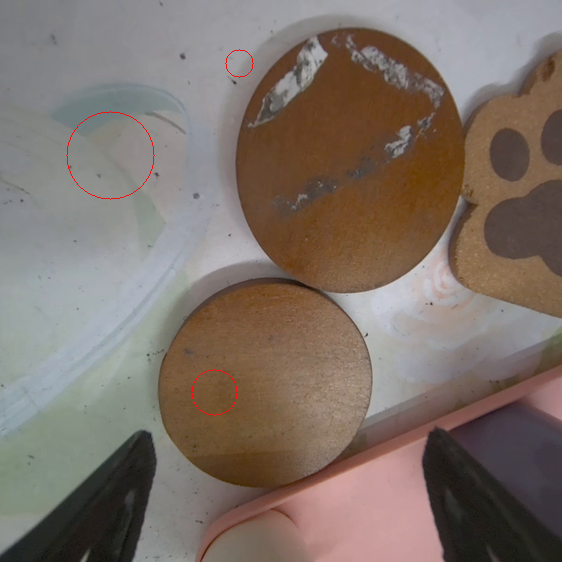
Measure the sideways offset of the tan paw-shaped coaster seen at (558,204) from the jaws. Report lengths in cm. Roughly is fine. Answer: From here, 14 cm to the right.
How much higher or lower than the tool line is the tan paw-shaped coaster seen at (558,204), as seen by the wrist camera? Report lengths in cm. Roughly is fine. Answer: Estimate: 4 cm up.
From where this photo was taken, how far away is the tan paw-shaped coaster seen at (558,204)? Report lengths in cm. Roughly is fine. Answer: Estimated at 17 cm.
